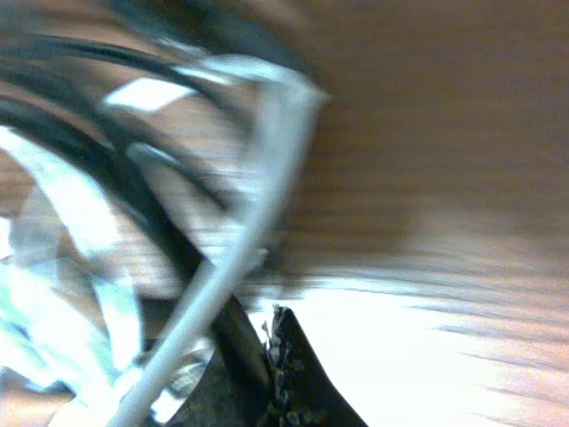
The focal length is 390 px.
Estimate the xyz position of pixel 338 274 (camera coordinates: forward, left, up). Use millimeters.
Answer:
(106, -14, -17)

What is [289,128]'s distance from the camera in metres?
0.096

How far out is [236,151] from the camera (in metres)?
0.100

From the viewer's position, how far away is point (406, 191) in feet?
0.317

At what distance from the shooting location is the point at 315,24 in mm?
89

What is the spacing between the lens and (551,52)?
3.30 inches

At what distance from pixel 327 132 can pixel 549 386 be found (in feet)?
0.286

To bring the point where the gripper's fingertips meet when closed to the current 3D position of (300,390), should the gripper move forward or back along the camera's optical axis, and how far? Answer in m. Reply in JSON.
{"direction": "back", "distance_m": 0.031}

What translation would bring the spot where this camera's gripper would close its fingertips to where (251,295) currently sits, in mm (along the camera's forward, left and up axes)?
(16, 2, 11)

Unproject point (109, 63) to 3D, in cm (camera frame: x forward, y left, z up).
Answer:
(9.9, 4.7, 4.0)

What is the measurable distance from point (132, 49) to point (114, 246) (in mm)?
57

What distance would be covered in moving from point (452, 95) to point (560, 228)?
40 mm

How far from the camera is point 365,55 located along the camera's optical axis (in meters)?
0.089

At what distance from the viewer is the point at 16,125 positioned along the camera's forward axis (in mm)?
109

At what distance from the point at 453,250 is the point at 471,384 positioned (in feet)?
0.130

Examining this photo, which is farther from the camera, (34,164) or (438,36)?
(34,164)

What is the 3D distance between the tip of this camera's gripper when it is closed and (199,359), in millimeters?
31

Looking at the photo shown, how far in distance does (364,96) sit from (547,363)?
0.082 metres

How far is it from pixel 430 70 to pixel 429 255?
0.044 meters

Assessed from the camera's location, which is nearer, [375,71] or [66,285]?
[375,71]

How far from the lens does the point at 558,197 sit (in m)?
0.091

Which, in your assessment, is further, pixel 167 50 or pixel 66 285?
pixel 66 285

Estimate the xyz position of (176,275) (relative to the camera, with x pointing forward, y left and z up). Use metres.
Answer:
(0.113, 0.032, -0.019)

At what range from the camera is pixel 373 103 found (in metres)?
0.092

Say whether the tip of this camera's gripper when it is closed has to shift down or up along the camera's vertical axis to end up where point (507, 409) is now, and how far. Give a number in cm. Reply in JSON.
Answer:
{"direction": "down", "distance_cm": 1.9}
